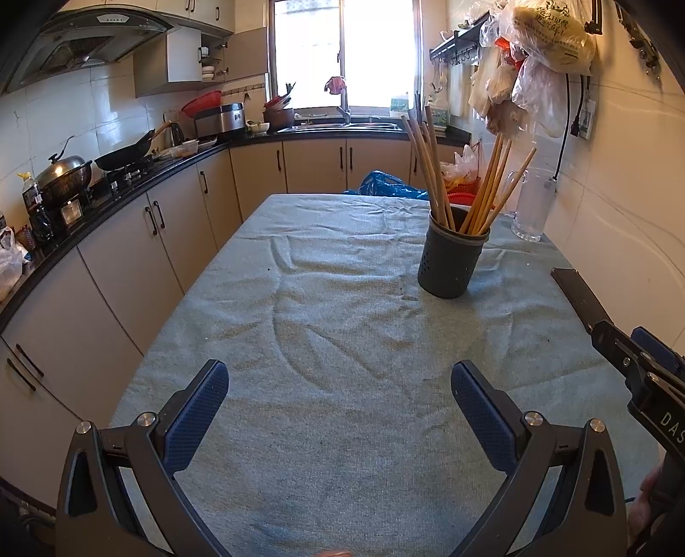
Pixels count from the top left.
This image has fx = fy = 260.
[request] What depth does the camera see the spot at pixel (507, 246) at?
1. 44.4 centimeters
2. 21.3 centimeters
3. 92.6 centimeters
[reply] 1
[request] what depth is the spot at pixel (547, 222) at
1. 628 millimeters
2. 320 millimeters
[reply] 1
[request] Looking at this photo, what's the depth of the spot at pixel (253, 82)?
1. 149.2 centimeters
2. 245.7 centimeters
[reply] 1
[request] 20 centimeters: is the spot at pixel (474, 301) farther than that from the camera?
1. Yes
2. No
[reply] 1
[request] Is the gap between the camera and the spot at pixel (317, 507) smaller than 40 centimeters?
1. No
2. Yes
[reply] 2
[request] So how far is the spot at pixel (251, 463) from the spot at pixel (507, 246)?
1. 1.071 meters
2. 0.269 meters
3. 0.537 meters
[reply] 3
